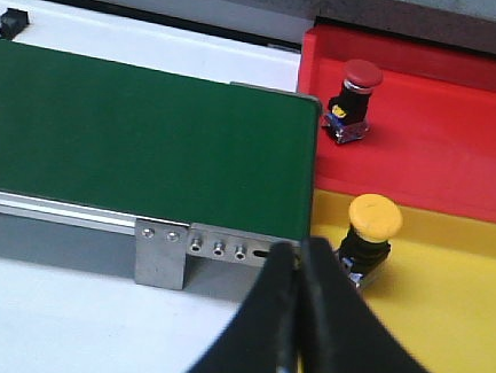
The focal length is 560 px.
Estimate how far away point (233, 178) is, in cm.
39.0
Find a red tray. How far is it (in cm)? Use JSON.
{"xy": [480, 138], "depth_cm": 58.7}
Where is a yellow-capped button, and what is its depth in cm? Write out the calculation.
Position in the image: (376, 218)
Opposite edges: (356, 198), (393, 236)
Apparent size = √((393 - 356)² + (236 - 198)²) = 53 px
Real size ≈ 3.6 cm
Depth = focal length × real size / apparent size = 560 × 3.6 / 53 = 38.0 cm
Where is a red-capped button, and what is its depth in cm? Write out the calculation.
Position in the image: (363, 74)
Opposite edges: (344, 69), (381, 77)
Apparent size = √((381 - 344)² + (77 - 69)²) = 38 px
Real size ≈ 3.4 cm
Depth = focal length × real size / apparent size = 560 × 3.4 / 38 = 50.1 cm
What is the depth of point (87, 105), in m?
0.417
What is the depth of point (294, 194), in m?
0.388
